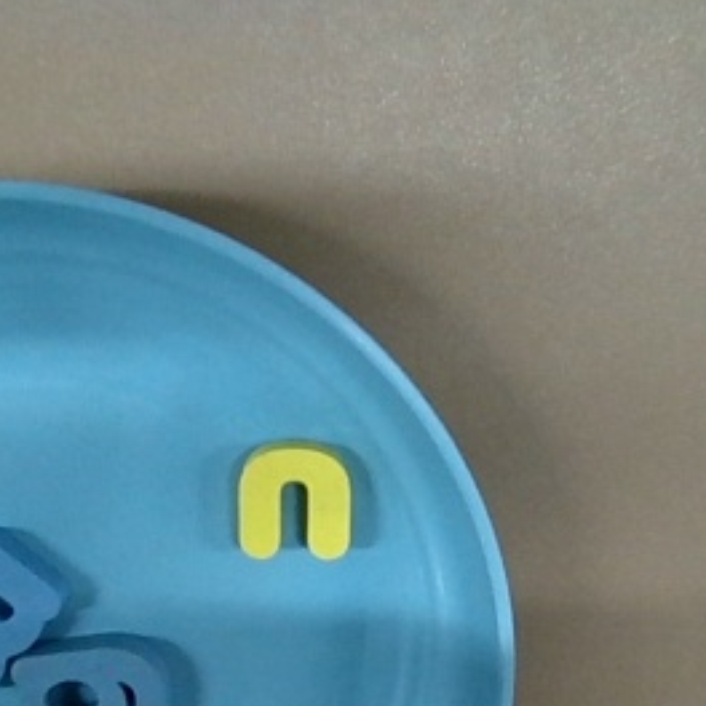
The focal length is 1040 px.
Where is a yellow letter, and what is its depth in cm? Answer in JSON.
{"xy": [308, 463], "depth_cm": 21.2}
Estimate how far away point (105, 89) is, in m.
0.200
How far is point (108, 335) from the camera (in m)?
0.209
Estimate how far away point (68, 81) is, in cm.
19.9
